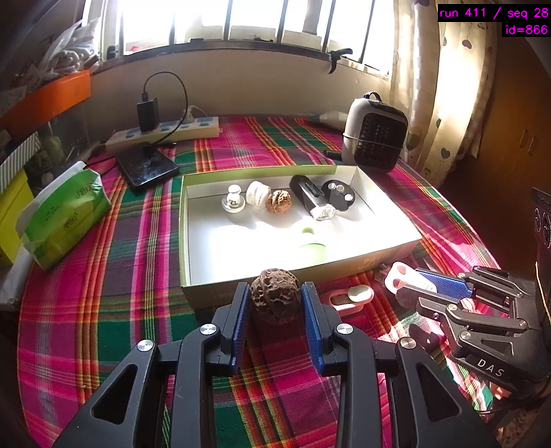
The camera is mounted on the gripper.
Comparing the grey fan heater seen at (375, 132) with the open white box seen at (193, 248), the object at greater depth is the grey fan heater.
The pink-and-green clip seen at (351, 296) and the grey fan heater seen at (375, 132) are two hundred eighty-three millimetres apart.
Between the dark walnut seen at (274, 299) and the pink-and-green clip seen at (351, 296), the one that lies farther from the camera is the pink-and-green clip.
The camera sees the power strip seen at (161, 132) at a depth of three hundred forty-four millimetres.
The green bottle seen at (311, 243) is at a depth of one hundred seventy-five millimetres.
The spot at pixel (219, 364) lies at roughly sixty-five millimetres from the camera.
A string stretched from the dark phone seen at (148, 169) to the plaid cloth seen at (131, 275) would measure one hundred eighty-three millimetres.
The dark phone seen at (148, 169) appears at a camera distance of two hundred seventy-two millimetres.
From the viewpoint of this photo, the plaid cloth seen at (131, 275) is one hundred sixty-six millimetres away.
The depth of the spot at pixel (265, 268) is one hundred ninety-three millimetres.
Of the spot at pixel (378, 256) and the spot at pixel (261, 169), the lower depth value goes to the spot at pixel (378, 256).
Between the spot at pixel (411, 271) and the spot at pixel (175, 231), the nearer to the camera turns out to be the spot at pixel (411, 271).
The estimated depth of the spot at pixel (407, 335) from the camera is one hundred fifty-seven millimetres.
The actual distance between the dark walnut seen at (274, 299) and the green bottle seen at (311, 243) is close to eighty millimetres.
